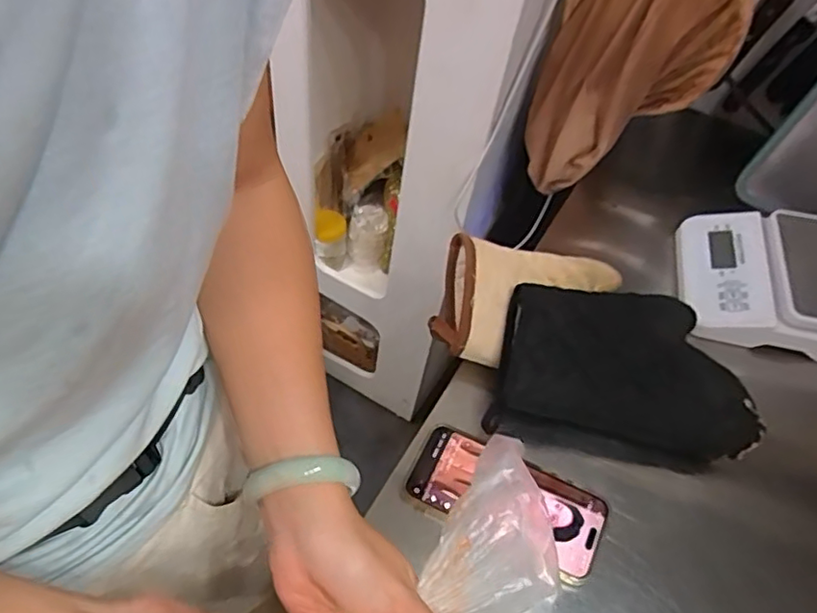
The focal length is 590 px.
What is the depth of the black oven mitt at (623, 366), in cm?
52.8
